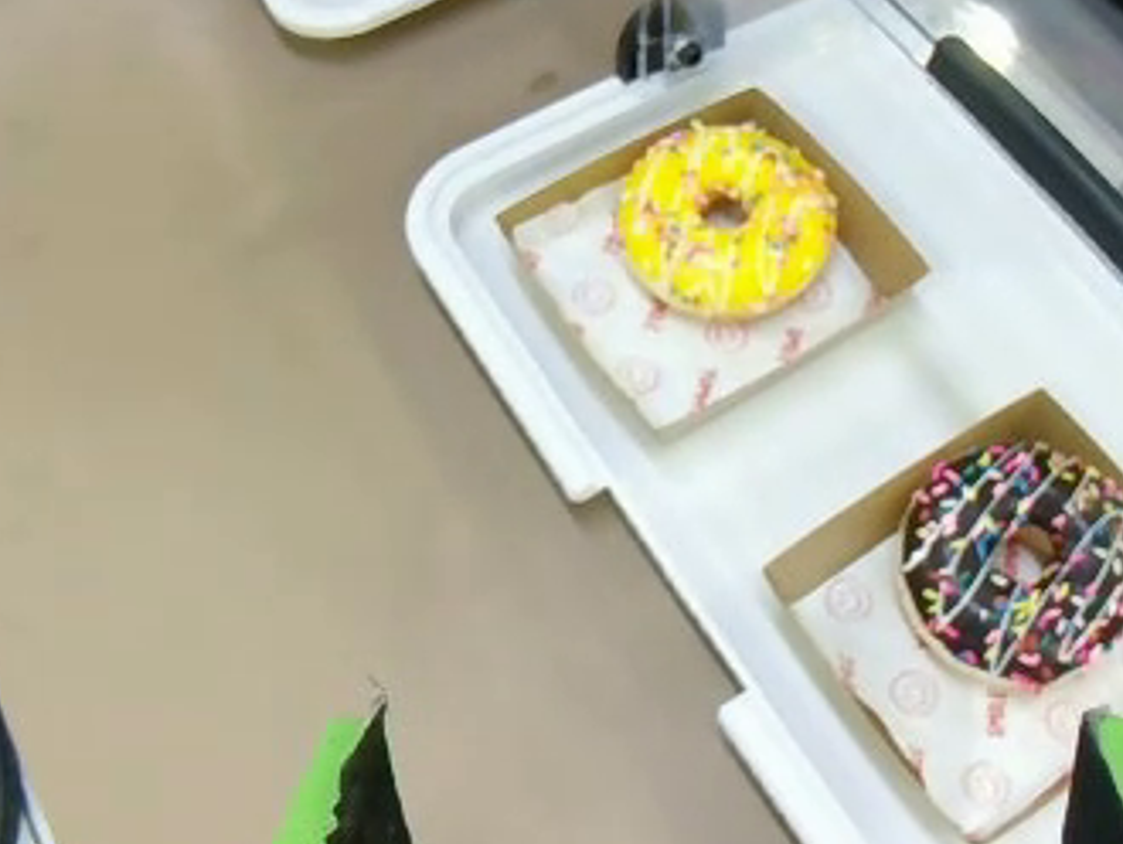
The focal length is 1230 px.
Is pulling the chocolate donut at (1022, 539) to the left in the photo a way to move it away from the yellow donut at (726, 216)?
no

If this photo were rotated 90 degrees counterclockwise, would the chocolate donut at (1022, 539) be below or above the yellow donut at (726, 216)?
above

